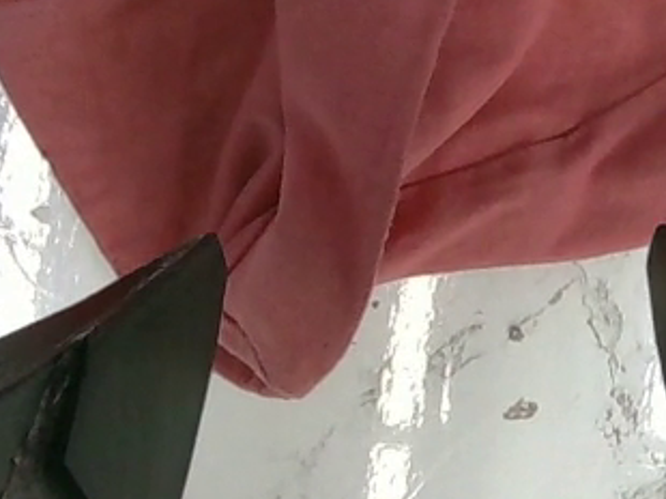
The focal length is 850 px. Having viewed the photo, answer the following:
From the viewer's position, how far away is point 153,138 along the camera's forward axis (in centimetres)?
21.6

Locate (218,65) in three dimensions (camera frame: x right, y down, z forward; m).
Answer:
(-0.029, -0.046, 0.213)

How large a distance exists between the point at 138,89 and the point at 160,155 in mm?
17

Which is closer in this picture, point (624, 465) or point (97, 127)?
point (97, 127)

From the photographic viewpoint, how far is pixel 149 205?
22.0 cm

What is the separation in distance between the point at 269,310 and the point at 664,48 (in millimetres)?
132

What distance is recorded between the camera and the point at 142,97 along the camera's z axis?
0.699 ft

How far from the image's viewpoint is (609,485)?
0.890ft

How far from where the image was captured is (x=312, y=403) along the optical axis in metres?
0.25

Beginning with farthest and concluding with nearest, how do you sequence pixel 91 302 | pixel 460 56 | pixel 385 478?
pixel 385 478 > pixel 460 56 > pixel 91 302

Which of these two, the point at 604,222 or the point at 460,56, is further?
the point at 604,222

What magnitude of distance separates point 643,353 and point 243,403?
12.4cm

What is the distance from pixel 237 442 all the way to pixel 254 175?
0.08 meters

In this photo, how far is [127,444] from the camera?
0.363ft

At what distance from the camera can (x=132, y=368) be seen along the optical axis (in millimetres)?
111

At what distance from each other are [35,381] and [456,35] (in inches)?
5.86

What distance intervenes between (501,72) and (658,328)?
0.09 m

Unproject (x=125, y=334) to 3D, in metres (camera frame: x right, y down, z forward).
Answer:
(-0.025, 0.010, 0.109)

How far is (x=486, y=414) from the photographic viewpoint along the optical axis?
0.843ft

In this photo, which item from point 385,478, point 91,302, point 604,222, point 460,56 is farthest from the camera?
point 385,478

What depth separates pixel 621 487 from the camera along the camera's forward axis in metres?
0.27

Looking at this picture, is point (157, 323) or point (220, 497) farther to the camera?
point (220, 497)

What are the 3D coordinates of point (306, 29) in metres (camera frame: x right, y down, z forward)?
(-0.006, -0.047, 0.180)
